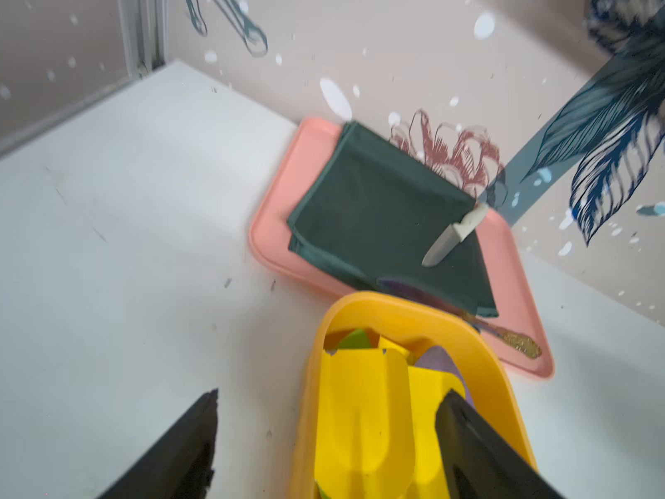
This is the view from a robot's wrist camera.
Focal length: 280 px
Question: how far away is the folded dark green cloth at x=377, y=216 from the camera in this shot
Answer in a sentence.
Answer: The camera is 13.8in from the folded dark green cloth at x=377, y=216.

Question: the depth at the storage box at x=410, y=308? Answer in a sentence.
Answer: It's about 8.5in away.

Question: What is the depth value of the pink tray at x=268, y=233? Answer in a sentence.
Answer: It's 10.9in away.

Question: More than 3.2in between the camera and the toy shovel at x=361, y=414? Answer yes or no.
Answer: yes

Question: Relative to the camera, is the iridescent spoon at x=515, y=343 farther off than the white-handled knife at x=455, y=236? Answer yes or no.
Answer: no

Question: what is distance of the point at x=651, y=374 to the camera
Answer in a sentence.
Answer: The depth is 16.8in.

